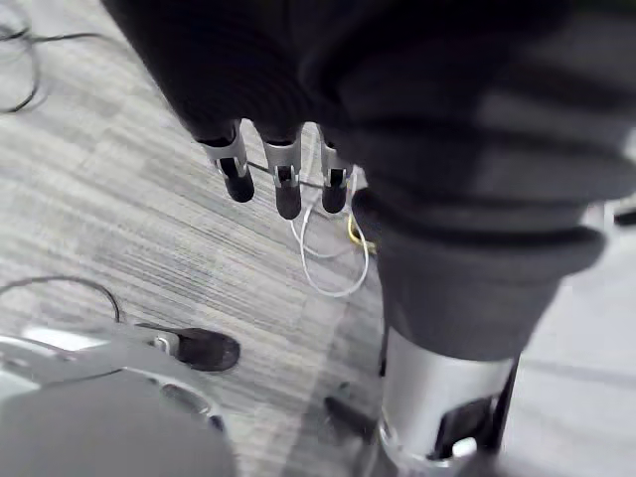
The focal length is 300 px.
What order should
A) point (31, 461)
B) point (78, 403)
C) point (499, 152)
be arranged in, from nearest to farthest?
point (499, 152), point (31, 461), point (78, 403)

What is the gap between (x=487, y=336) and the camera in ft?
0.216

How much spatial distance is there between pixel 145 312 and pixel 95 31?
0.531 m

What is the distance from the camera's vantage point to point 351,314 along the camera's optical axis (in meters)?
0.671

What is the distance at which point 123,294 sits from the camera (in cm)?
52.4

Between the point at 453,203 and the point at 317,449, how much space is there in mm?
702

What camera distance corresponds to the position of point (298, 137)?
0.124 m

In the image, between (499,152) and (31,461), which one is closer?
(499,152)

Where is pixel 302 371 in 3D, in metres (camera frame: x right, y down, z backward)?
(-0.046, 0.250, -0.619)

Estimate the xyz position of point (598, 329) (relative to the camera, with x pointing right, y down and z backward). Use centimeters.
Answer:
(56.8, 16.7, -62.6)

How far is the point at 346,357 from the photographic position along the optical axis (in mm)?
655

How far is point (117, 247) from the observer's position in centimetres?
53.1

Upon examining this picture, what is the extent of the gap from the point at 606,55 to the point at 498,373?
7.2 cm

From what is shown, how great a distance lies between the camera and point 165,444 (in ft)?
0.527

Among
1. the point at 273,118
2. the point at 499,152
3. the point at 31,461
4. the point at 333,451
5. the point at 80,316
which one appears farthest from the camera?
the point at 333,451

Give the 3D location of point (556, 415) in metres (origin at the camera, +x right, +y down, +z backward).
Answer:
(0.481, 0.347, -0.628)

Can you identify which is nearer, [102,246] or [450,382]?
[450,382]

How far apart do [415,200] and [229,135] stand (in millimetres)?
64

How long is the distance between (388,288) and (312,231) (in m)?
0.596

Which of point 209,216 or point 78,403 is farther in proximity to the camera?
point 209,216

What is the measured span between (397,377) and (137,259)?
0.572 metres

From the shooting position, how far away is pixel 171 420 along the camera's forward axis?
0.578 feet

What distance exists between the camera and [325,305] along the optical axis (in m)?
0.652
